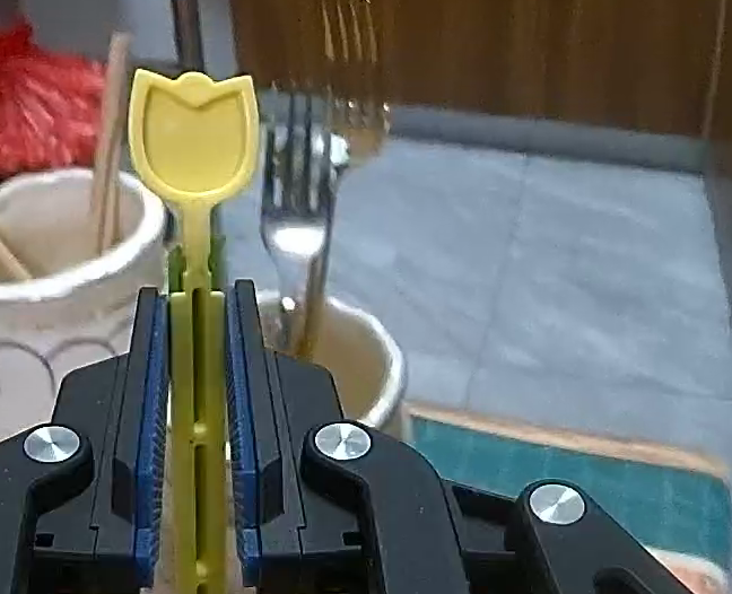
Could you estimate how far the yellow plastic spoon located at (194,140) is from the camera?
About 11.7 cm.
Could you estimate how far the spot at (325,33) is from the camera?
About 159.8 cm.
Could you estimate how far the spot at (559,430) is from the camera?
About 32.4 cm.
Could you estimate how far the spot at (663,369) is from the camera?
About 106.5 cm.
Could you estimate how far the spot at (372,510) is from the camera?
About 7.7 cm.
